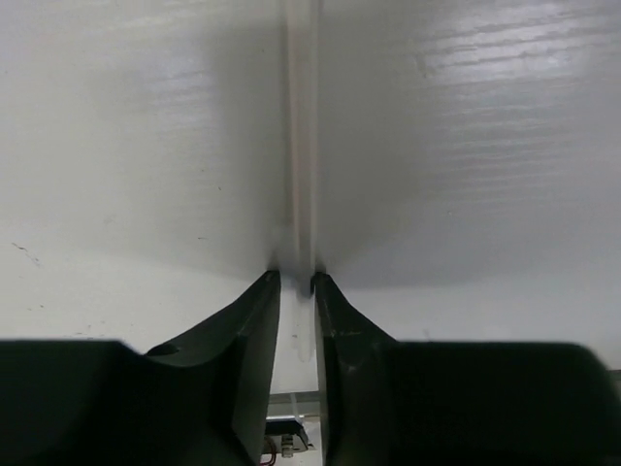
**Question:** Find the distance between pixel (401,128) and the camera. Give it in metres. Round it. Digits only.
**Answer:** 0.10

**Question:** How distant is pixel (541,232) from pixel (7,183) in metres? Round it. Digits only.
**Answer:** 0.17

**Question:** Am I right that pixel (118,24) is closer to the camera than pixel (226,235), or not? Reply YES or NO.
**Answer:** YES

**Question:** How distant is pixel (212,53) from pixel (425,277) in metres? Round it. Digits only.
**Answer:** 0.11

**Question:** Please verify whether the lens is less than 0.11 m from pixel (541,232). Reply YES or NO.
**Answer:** NO

